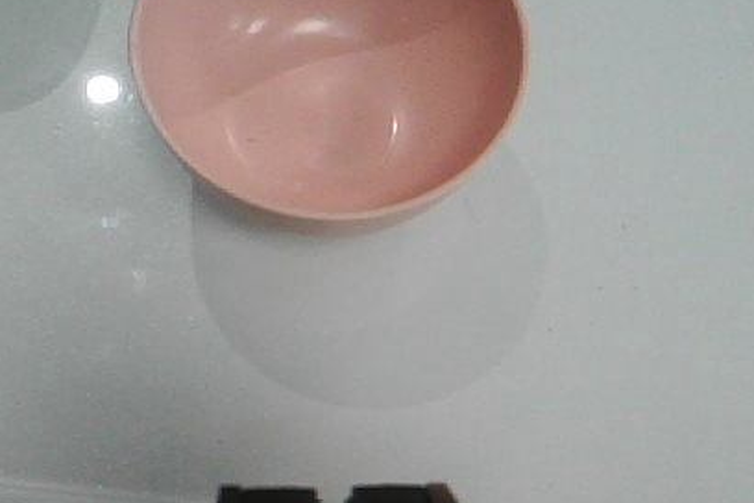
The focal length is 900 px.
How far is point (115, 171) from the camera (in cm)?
35.2
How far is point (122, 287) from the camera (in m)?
0.335
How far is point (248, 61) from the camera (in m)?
0.356
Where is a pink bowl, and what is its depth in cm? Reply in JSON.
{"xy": [329, 50], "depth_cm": 35.6}
